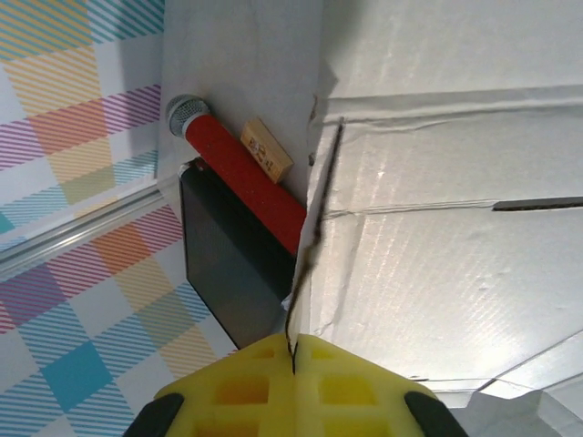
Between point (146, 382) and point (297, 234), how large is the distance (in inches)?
20.68

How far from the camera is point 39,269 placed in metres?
0.677

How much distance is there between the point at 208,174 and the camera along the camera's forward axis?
39.0 cm

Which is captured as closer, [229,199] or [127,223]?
[229,199]

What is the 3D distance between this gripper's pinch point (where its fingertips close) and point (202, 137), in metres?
0.319

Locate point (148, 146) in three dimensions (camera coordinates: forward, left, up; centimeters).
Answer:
(62.5, 24.4, 12.9)

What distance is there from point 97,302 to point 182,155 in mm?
360

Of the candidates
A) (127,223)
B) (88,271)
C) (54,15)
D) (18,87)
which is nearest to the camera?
(54,15)

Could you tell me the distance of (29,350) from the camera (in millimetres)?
627

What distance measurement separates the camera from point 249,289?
39.1cm

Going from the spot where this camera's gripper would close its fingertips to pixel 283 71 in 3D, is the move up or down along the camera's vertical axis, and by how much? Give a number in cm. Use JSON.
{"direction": "up", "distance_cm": 15.5}

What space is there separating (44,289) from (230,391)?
75.1 cm

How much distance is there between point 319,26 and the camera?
24.0cm

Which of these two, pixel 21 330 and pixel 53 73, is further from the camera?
pixel 21 330

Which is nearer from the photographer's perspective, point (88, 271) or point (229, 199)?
point (229, 199)

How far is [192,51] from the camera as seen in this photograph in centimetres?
38.3

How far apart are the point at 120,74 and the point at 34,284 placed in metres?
0.460

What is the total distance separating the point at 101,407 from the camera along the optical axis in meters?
0.631

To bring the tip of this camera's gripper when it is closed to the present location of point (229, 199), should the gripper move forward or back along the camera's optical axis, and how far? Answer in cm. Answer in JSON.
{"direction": "forward", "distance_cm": 28.4}

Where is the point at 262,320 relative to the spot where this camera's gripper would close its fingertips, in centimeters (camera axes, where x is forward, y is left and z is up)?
(31.4, 2.9, -7.9)

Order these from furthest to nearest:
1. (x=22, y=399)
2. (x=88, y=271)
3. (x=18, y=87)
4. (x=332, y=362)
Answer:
1. (x=88, y=271)
2. (x=22, y=399)
3. (x=18, y=87)
4. (x=332, y=362)

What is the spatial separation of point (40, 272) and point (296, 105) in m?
0.641

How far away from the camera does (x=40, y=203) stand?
0.586m

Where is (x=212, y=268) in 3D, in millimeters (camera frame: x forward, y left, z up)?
(467, 97, -63)

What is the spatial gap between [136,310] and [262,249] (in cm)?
47.5

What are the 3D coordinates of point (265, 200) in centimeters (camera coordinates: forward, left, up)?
(34.5, 2.1, 1.8)

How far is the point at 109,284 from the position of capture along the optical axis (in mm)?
709
